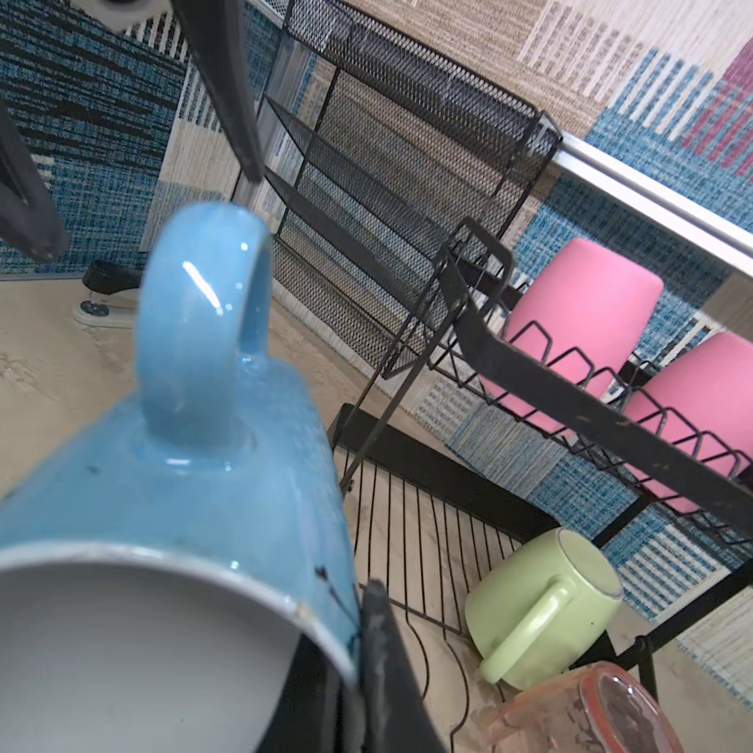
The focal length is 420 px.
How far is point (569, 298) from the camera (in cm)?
25.7
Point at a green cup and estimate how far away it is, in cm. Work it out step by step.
Pixel: (544, 605)
Edge pixels: (484, 657), (605, 557)
Apparent size = sqrt((605 - 484)^2 + (657 - 557)^2) = 157 px
True size ≈ 12.3 cm
Distance = focal length * true size / apparent size = 420 * 12.3 / 157 = 32.9 cm
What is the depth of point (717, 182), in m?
0.457
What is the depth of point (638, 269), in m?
0.245
